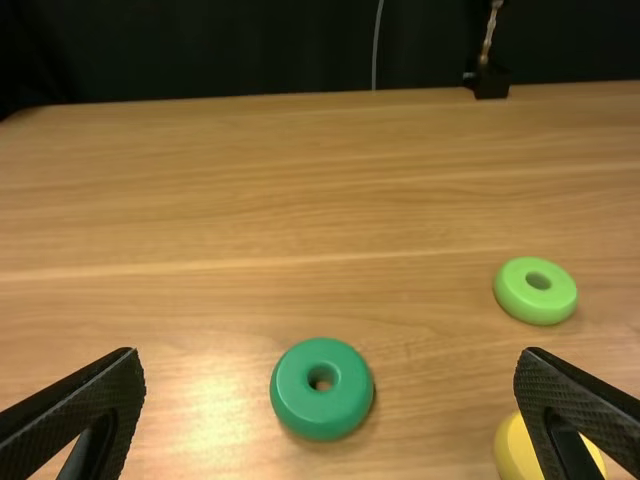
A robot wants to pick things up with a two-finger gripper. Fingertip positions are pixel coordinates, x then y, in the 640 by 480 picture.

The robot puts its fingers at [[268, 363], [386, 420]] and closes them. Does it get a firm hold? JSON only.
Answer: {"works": true}

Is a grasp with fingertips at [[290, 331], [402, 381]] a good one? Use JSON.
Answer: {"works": false, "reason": "slips"}

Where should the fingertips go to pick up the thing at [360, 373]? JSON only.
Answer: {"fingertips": [[252, 397], [390, 389]]}

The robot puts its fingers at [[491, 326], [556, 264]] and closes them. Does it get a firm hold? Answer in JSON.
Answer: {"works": true}

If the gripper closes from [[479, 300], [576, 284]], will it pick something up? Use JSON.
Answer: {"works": true}

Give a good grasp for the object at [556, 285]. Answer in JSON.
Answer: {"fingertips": [[480, 273], [588, 322]]}

